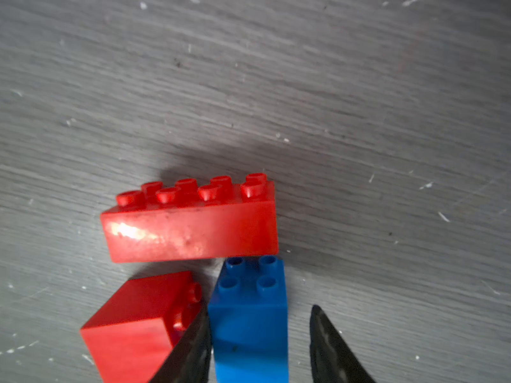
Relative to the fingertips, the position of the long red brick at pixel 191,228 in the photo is higher.
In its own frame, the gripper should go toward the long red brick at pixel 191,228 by 28mm left and 41mm up.
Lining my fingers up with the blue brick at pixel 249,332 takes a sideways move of 6mm left.
